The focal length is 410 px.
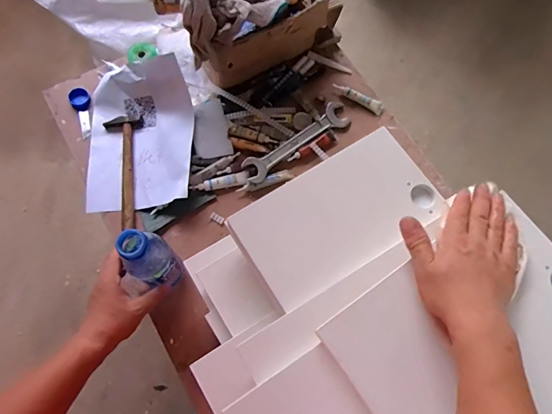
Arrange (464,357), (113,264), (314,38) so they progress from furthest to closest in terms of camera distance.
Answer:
(314,38) > (113,264) > (464,357)

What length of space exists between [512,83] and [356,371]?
192.2cm

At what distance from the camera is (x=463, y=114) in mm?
1803

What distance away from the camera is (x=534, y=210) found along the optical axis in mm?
1694

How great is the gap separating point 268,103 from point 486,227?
49.5 cm

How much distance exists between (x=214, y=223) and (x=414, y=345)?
0.42 metres

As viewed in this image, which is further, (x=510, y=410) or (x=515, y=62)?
(x=515, y=62)

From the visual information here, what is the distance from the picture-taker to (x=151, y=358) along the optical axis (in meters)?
1.39

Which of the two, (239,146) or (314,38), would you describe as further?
(314,38)

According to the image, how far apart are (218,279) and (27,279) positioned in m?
1.23

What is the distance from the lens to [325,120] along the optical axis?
0.81 meters

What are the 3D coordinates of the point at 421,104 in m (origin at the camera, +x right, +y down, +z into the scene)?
(0.633, -0.447, 1.771)

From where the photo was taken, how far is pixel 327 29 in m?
0.87

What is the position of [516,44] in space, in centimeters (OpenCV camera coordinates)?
(116.2, -78.6, 196.2)

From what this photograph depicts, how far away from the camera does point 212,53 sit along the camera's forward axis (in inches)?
26.77

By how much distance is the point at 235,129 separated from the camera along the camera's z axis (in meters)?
0.80

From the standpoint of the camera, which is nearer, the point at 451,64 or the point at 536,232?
the point at 536,232

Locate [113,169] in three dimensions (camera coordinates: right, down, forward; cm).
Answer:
(-30.3, -7.0, 75.6)

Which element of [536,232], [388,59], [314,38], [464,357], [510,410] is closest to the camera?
[510,410]

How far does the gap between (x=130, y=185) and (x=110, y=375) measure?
3.005 feet

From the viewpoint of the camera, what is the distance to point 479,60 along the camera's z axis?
6.292ft

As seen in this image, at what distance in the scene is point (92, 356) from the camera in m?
0.53

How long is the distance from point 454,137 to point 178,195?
1.44 m
